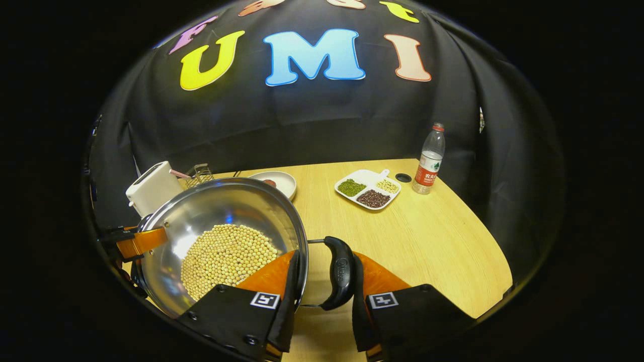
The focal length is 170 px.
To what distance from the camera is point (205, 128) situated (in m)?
0.51

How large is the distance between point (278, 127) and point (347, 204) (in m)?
0.40

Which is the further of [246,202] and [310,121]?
[310,121]

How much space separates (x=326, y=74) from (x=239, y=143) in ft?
1.46

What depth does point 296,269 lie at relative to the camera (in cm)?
10.5

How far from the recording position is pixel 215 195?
222mm

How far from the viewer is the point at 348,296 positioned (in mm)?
82

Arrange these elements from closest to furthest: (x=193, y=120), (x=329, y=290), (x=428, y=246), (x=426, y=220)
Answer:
(x=329, y=290), (x=428, y=246), (x=426, y=220), (x=193, y=120)

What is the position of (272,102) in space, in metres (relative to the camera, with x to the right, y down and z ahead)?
(-0.180, -0.332, 0.487)

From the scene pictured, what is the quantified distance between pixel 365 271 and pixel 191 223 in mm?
278

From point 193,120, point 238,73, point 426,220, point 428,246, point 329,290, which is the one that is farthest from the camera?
point 193,120

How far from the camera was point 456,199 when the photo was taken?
366 mm

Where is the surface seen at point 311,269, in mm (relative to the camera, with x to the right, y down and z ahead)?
(-21, 173, 255)

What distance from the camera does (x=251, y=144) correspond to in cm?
57.5

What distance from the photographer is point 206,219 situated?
0.22 m

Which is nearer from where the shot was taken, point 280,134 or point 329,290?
point 329,290

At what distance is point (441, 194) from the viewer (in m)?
0.40

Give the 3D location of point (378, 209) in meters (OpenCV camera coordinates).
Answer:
(0.137, 0.070, 0.378)

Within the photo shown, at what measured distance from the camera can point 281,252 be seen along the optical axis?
18.4cm

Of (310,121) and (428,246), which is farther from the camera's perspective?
(310,121)

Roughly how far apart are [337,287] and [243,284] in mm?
62

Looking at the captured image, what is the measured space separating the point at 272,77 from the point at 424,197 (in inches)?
26.06

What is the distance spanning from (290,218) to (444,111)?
78.6 cm
